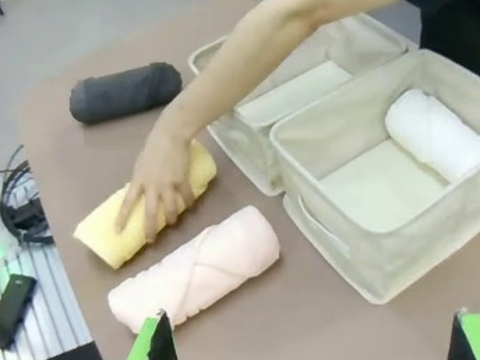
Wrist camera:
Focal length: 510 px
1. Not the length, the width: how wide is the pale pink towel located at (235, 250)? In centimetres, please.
7.8
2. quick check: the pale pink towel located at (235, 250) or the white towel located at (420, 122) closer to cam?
pale pink towel
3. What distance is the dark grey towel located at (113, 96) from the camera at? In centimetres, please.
85.4
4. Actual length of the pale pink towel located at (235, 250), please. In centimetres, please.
21.4
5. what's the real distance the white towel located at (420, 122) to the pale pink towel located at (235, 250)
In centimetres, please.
31.4
